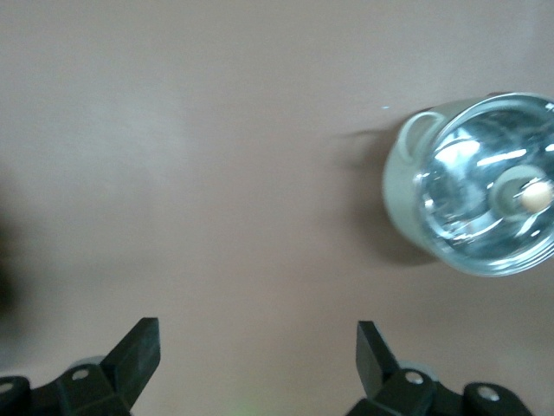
From the viewpoint of this photo, the spot at pixel column 133, row 266 is 58 centimeters away.
From the viewpoint of this photo, the spot at pixel column 334, row 289 is 60 centimeters away.
From the viewpoint of this photo, the spot at pixel column 261, row 279 is 60 centimeters away.
From the viewpoint of this photo, the spot at pixel column 256, row 253 is 59 centimeters away.
From the viewpoint of this photo, the spot at pixel column 196, row 13 is 51 centimeters away.
From the viewpoint of this photo, the spot at pixel column 382, row 364 is 12 centimeters away.
Measured in 3D, the distance from the spot at pixel column 382, row 364 to the spot at pixel column 230, row 147 is 47 centimeters.
The estimated distance from the spot at pixel column 334, row 289 to the spot at pixel column 256, row 253 is 15 centimeters.
